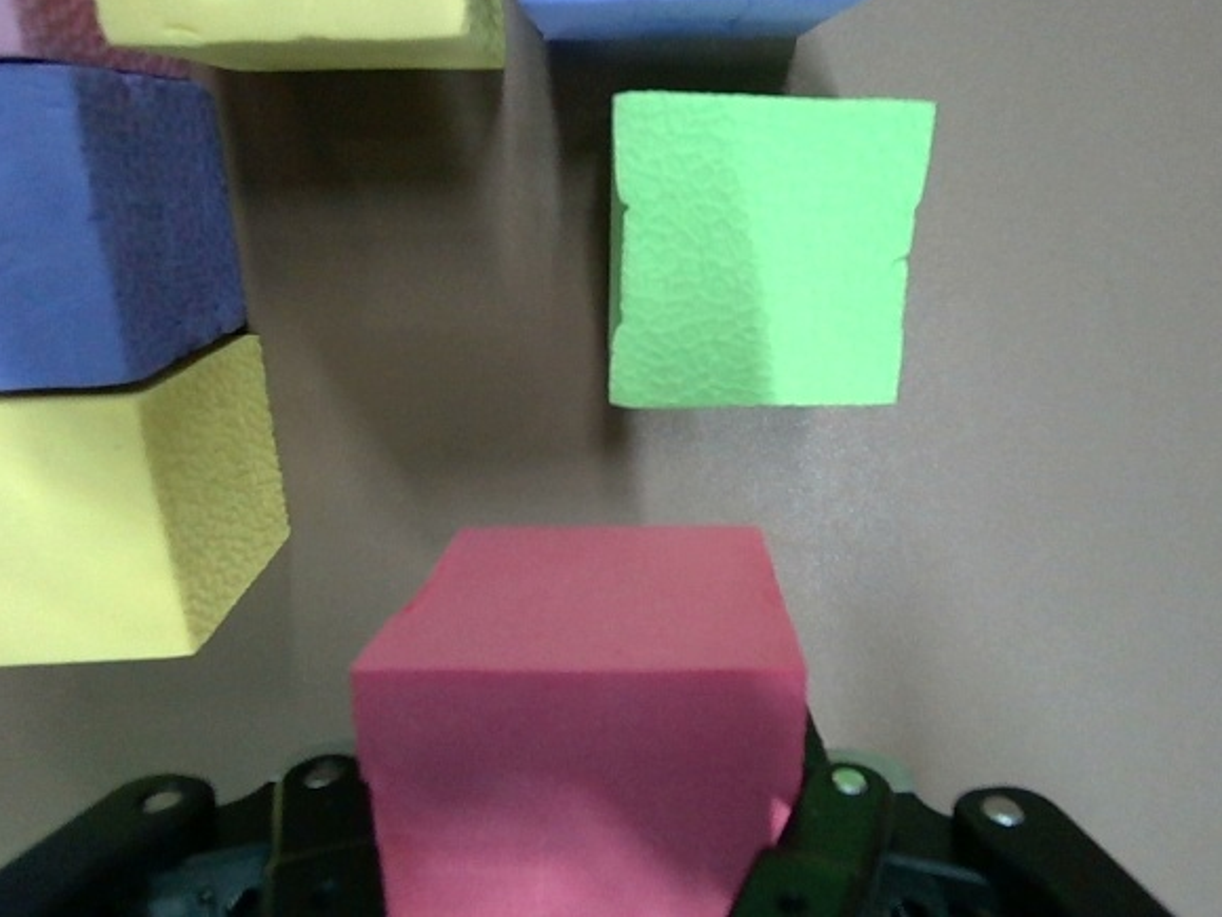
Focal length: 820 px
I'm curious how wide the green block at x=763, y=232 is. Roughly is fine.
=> 6 cm
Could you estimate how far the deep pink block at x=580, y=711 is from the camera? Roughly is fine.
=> 11 cm
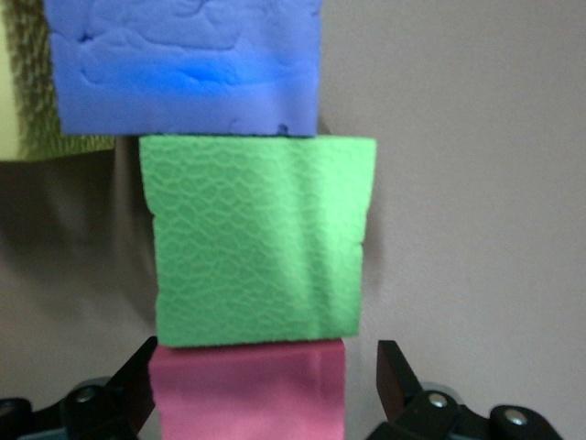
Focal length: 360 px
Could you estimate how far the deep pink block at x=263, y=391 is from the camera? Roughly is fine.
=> 10 cm
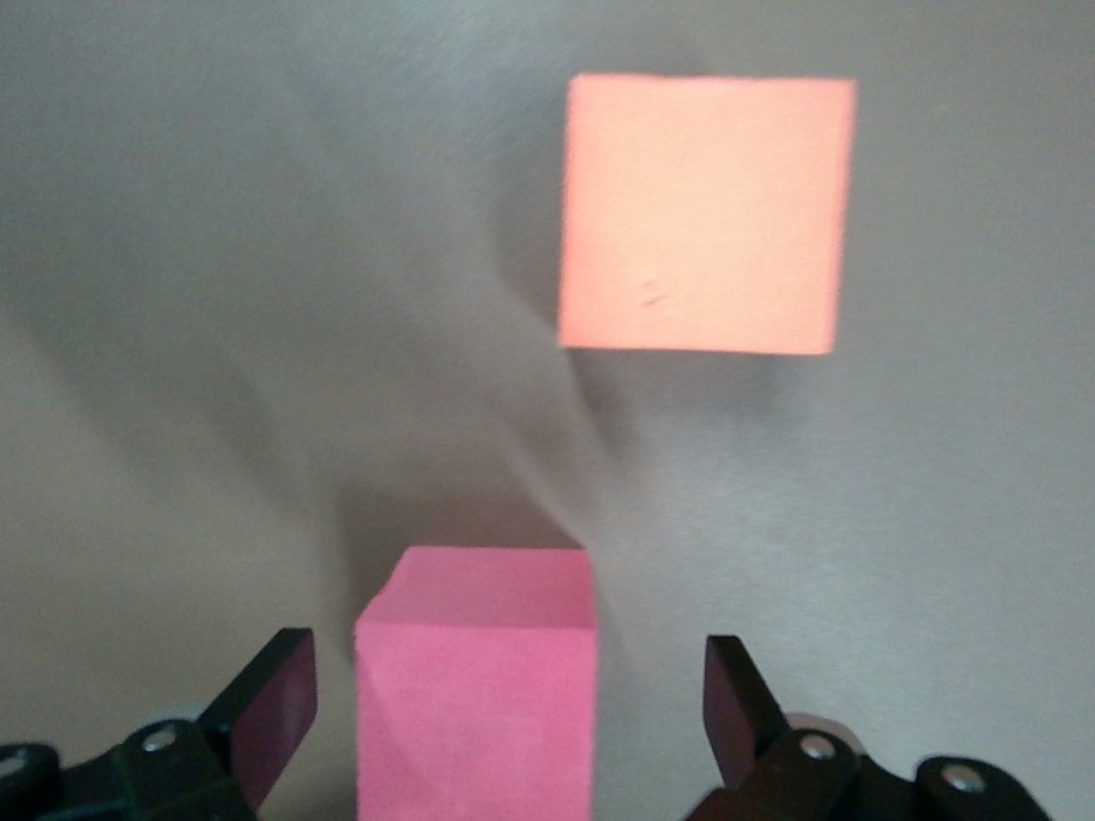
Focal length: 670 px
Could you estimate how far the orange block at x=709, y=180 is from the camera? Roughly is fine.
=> 14 cm
